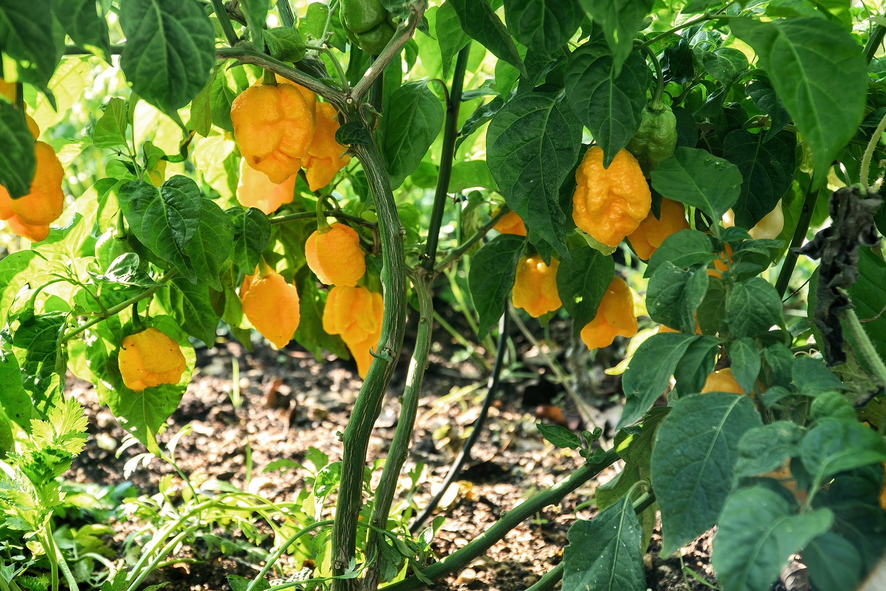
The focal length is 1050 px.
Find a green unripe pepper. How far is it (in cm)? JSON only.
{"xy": [654, 137], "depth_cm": 52.2}
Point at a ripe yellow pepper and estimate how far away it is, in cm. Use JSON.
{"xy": [273, 128], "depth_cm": 55.5}
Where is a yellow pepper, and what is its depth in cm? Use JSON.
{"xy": [609, 196], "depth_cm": 52.6}
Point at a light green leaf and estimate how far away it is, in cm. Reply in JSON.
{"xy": [813, 79], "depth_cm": 44.7}
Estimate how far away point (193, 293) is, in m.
0.662
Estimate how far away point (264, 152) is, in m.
0.559
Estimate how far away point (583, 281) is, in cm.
64.8
